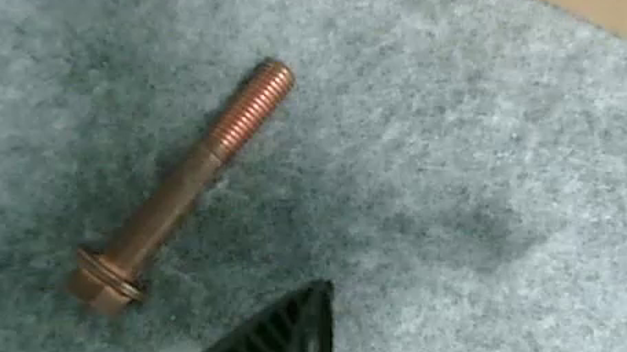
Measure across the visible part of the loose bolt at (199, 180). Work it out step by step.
Real size: about 7.2 cm
Endpoints: (84, 300), (291, 86)
Size in the image = sqrt((291 - 84)^2 + (300 - 86)^2) = 298 px
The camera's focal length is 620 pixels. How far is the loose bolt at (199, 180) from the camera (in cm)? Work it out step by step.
Distance = focal length * real size / size in the image = 620 * 7.2 / 298 = 15.0 cm
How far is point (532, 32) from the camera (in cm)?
17.1
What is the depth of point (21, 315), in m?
0.149
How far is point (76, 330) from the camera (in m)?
0.149
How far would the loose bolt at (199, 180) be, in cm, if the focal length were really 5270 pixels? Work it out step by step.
Distance = focal length * real size / size in the image = 5270 * 7.2 / 298 = 127.3 cm
